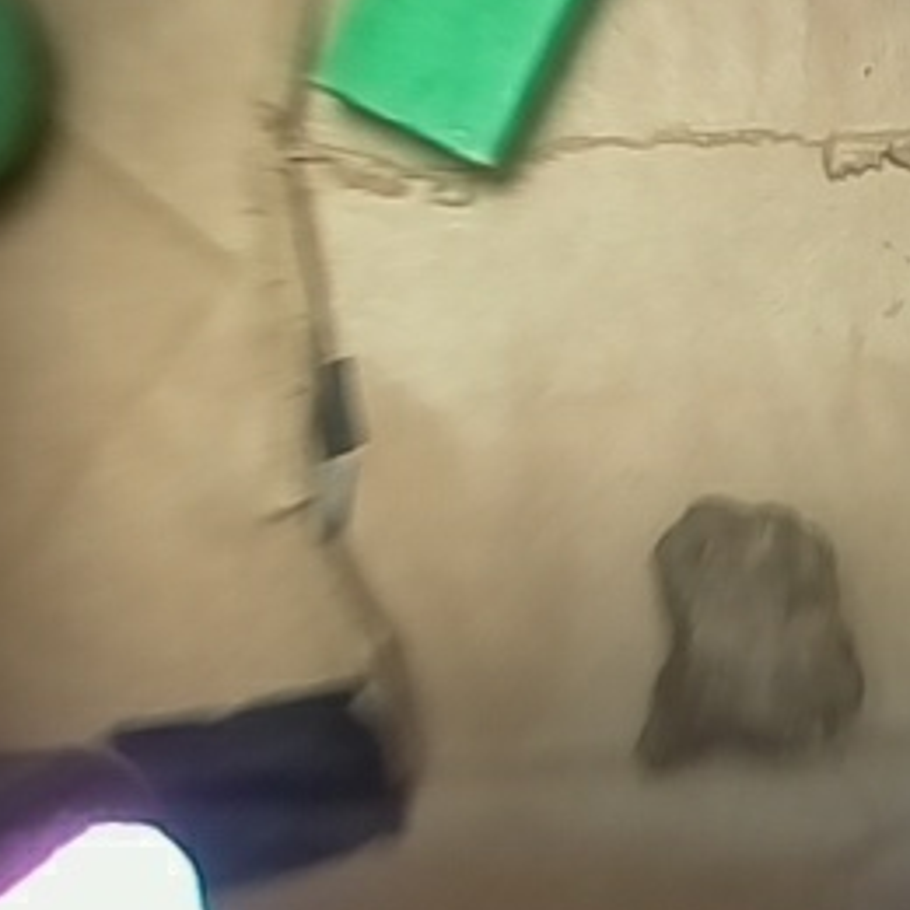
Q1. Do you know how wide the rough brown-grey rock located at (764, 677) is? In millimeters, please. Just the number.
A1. 23

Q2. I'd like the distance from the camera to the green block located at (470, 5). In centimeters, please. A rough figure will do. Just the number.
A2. 16

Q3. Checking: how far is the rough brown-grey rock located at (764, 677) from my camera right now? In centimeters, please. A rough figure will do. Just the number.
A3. 15

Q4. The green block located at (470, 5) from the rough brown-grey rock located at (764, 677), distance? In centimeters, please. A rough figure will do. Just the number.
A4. 10

